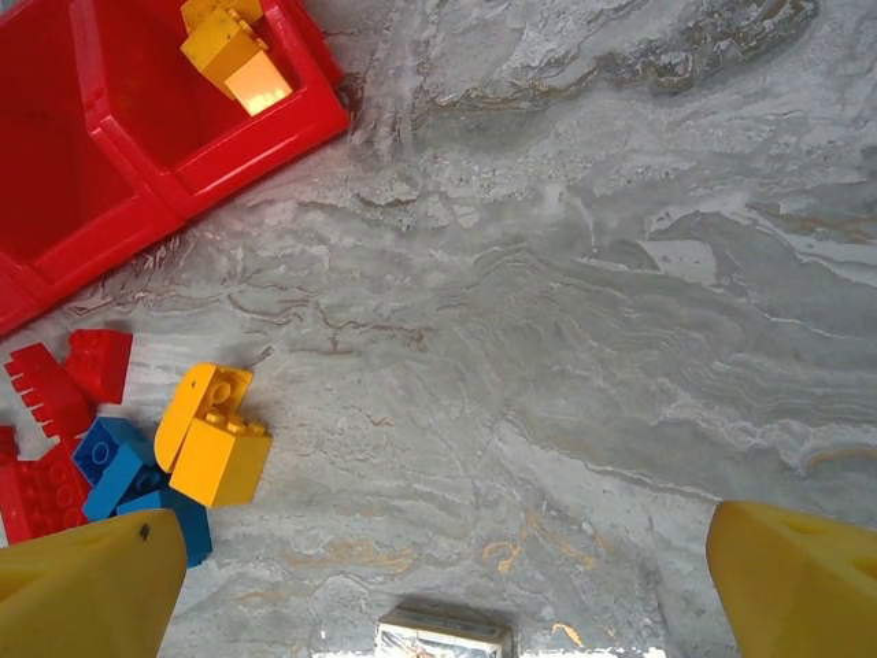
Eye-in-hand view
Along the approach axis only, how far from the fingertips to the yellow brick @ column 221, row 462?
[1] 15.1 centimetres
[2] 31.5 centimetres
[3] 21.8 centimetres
[1] 15.1 centimetres
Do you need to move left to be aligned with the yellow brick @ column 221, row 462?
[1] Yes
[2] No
[1] Yes
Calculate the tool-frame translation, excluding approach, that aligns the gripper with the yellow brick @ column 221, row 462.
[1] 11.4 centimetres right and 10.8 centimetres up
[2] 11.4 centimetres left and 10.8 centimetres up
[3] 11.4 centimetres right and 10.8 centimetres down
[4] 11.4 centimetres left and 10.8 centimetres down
[4] 11.4 centimetres left and 10.8 centimetres down
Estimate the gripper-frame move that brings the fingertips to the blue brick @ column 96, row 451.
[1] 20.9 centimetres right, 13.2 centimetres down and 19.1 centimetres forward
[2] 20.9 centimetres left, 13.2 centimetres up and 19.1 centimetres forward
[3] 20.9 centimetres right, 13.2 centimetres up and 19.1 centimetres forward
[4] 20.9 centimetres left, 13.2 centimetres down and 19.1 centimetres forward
[4] 20.9 centimetres left, 13.2 centimetres down and 19.1 centimetres forward
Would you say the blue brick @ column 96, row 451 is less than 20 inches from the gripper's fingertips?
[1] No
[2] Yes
[2] Yes
